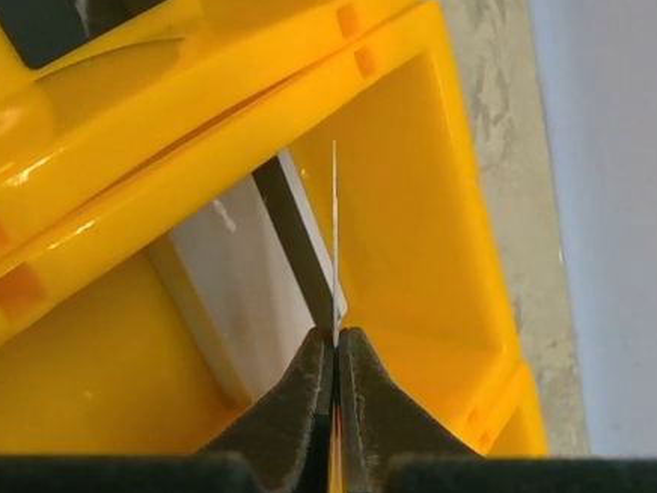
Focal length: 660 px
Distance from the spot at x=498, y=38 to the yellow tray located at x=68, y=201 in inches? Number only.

11.6

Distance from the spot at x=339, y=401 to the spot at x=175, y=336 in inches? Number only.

4.6

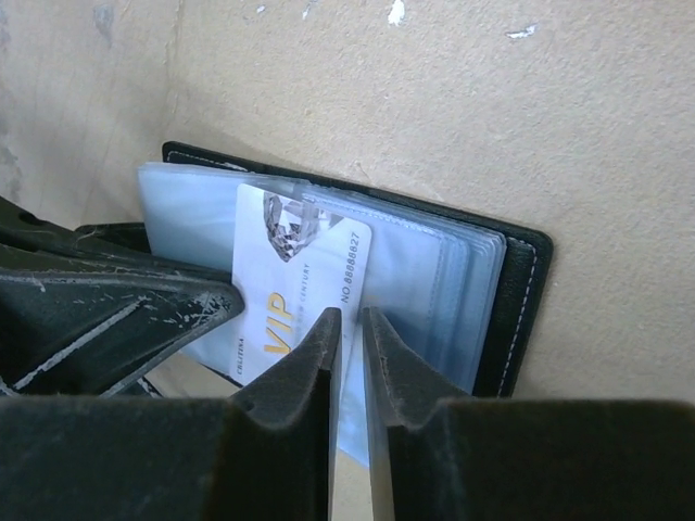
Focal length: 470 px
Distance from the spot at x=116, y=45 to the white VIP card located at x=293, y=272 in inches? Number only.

5.4

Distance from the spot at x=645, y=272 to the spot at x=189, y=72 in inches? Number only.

6.8

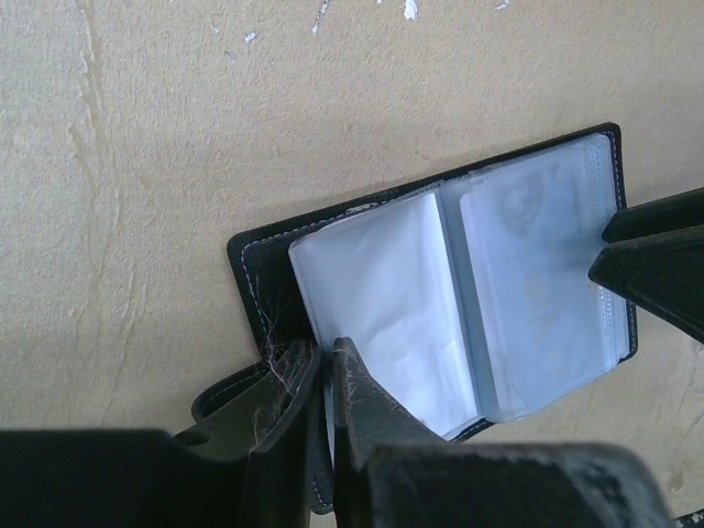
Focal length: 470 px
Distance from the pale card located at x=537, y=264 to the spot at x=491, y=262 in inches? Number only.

0.8

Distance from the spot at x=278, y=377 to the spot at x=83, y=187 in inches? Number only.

2.9

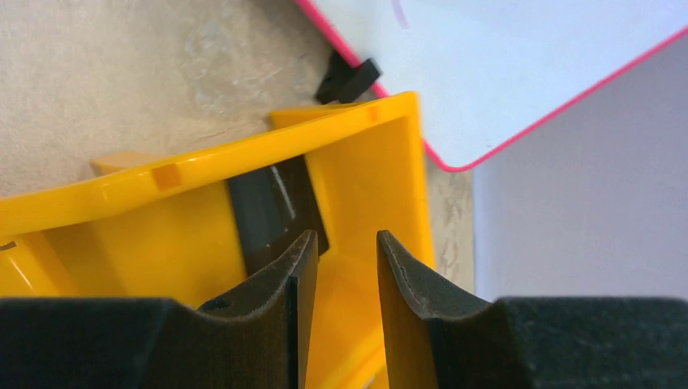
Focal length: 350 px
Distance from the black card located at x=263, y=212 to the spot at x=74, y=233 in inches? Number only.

3.5

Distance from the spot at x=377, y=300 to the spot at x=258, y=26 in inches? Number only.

6.5

